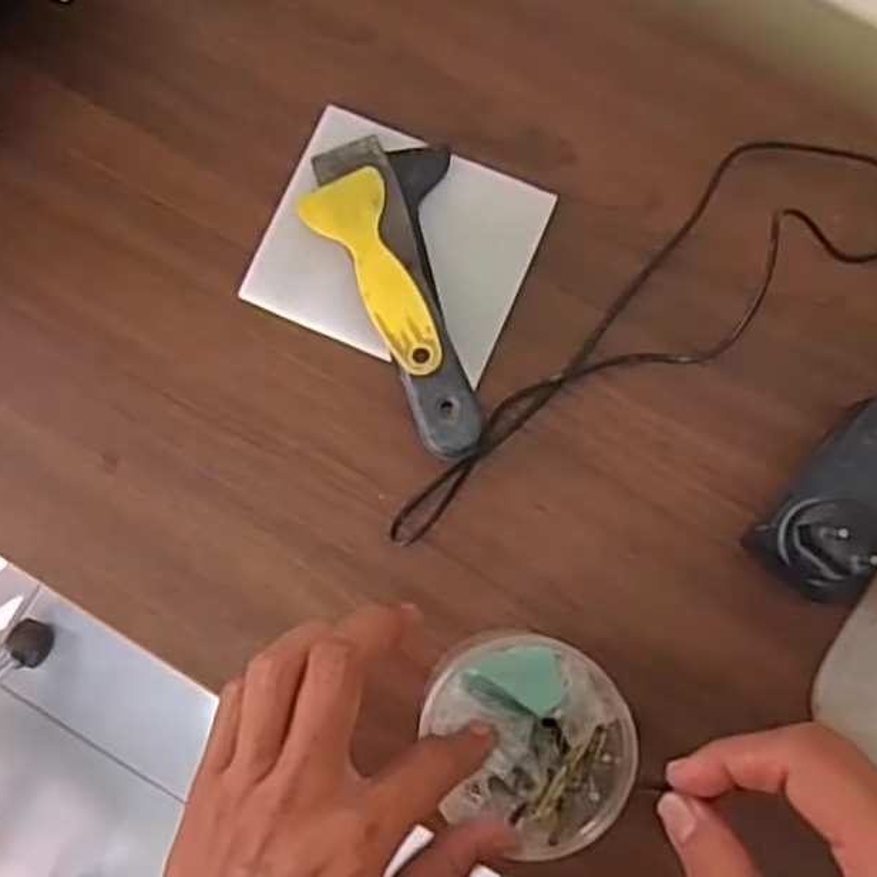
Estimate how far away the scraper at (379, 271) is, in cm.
51.7
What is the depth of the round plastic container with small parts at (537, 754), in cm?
43.1
